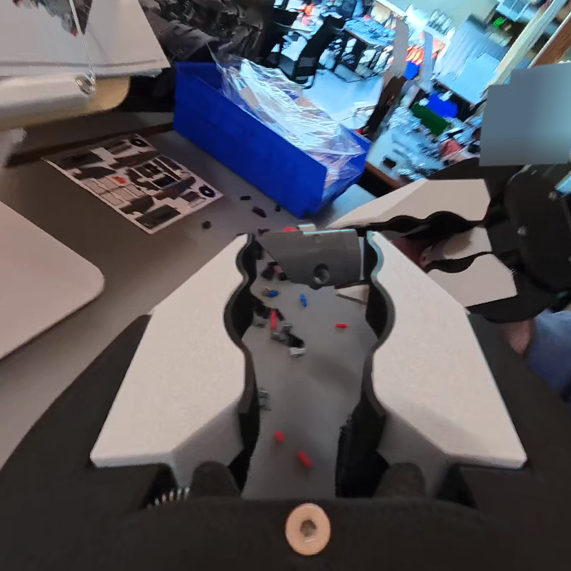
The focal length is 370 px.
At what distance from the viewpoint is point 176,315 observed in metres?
0.094

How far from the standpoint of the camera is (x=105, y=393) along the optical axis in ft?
0.248

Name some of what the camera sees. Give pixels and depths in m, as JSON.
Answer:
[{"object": "grey table", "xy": [29, 396], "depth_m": 0.278}, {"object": "sticker sheet", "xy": [138, 182], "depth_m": 0.487}, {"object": "blue bin", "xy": [251, 144], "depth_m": 0.552}]

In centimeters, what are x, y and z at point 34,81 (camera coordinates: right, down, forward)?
(-14.3, -11.7, 21.9)

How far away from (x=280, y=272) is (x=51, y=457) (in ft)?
1.335

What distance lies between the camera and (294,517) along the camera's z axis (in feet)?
0.171

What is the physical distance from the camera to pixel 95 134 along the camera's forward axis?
521mm

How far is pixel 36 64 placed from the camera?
0.759 ft

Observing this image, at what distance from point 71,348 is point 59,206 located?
180 millimetres

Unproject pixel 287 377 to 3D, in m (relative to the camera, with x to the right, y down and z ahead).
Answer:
(0.004, 0.091, 0.372)

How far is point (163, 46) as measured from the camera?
0.557 metres

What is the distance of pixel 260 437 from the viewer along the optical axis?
1.050 feet

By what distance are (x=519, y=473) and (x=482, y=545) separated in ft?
0.055

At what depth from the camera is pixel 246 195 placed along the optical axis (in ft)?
1.874

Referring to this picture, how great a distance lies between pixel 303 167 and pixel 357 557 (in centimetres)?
51.9
